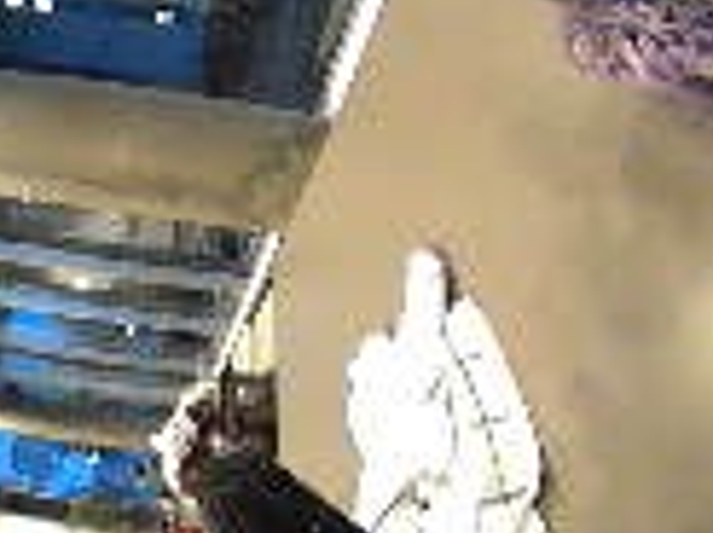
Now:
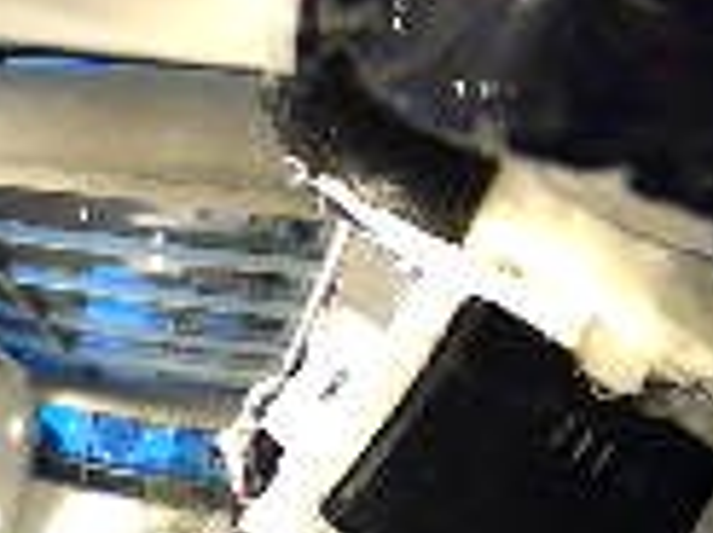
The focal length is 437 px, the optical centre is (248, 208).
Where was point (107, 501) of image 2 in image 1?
[30, 524]
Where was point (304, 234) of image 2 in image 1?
[232, 252]
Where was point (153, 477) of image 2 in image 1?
[77, 499]
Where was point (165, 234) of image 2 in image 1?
[96, 246]
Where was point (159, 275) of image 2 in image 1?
[86, 289]
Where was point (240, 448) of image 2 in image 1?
[175, 447]
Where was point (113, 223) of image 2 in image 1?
[45, 232]
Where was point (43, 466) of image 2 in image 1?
out of view
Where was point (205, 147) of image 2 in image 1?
[149, 158]
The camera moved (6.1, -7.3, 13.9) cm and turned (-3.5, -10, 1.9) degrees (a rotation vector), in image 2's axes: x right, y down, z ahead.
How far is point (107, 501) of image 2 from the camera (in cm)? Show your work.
Match in image 1: (30, 524)
Lens distortion: too large to triangulate
Depth ≈ 549.7 cm
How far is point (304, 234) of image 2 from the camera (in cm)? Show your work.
Match in image 1: (232, 252)
Lens distortion: small
Without the rotation = (232, 252) rotated by (3.5, 10, -1.9) degrees = (310, 225)
Disparity in y = 225 − 234 = -9 px, too small to triangulate
Depth ≈ 357.5 cm
